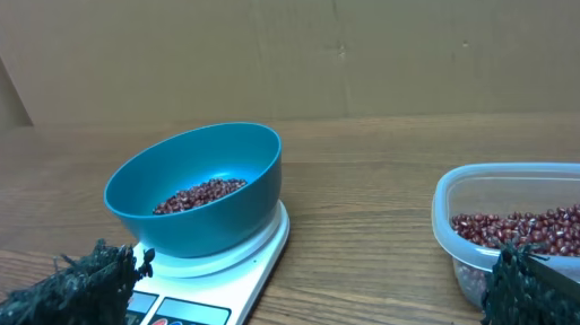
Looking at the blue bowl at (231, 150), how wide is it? Approximately 5.4 inches.
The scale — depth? Approximately 11.9 inches.
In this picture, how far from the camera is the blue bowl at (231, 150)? Approximately 16.9 inches.
